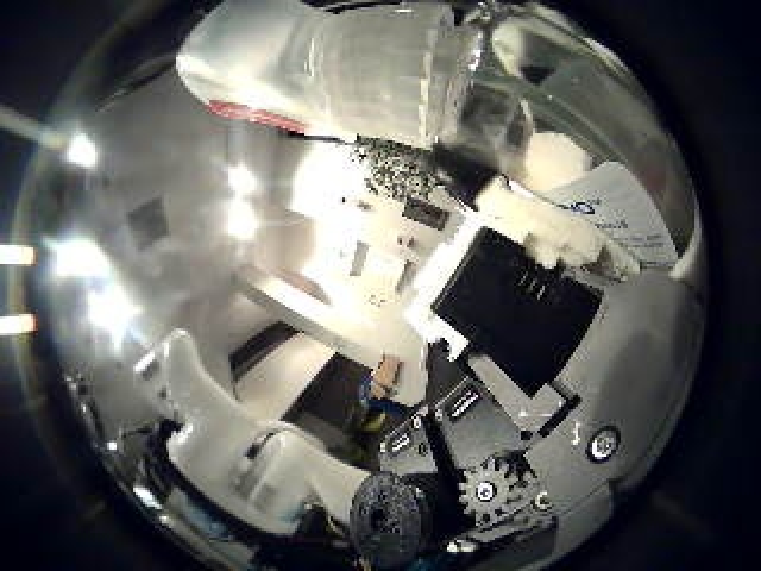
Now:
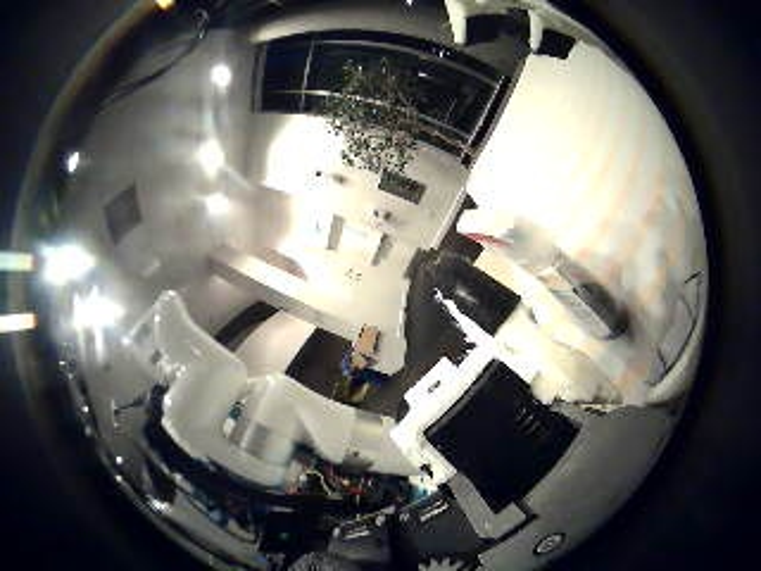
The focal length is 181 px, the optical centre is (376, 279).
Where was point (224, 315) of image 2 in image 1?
[244, 332]
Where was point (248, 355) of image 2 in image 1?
[267, 371]
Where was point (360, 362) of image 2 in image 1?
[379, 392]
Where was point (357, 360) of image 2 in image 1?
[376, 390]
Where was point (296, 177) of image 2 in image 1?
[321, 202]
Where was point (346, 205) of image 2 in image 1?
[369, 231]
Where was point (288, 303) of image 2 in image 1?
[310, 326]
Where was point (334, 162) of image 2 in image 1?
[358, 190]
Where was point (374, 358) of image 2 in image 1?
[394, 388]
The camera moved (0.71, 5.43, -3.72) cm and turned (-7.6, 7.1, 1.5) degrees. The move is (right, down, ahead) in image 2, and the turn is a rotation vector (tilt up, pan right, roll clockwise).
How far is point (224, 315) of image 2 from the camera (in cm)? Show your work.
In image 1: (244, 332)
Lens distortion: too large to triangulate
Depth by eye ≈ 386.6 cm
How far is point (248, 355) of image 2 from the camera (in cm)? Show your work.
In image 1: (267, 371)
Lens distortion: too large to triangulate
Depth by eye ≈ 352.8 cm
